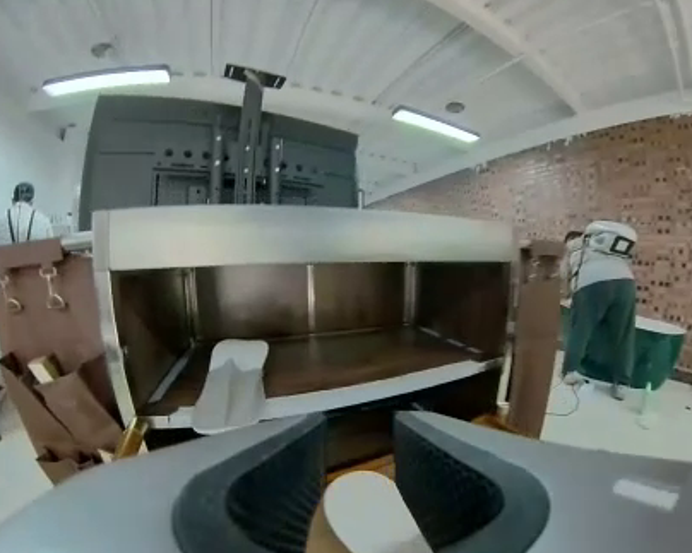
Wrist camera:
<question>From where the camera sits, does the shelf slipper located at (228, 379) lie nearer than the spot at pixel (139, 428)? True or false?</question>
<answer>false</answer>
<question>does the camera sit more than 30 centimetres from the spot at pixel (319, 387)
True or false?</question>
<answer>true</answer>
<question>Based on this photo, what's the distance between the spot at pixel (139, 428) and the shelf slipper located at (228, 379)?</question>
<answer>Roughly 16.2 centimetres.</answer>
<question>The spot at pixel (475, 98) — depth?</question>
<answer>265.0 centimetres from the camera.</answer>
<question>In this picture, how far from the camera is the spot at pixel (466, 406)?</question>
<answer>Maybe 60.9 centimetres.</answer>
